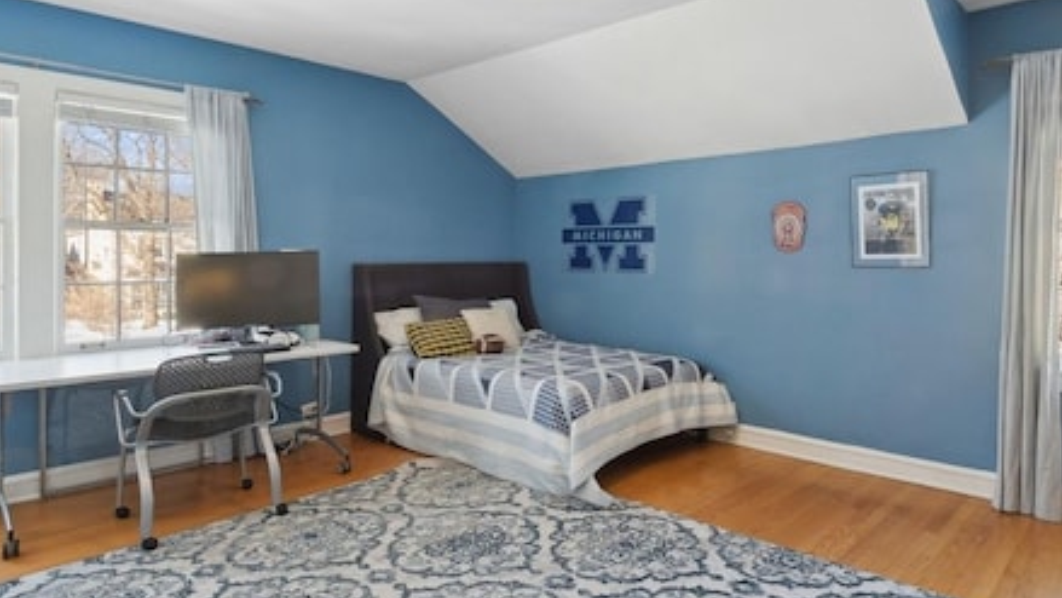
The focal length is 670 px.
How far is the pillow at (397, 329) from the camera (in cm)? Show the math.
Edge pixels: (374, 320), (422, 320)
True size ≈ 32.4 cm
Apparent size = 422 - 374 = 48 px
Distance from the camera = focal length × true size / apparent size = 670 × 32.4 / 48 = 452.2 cm
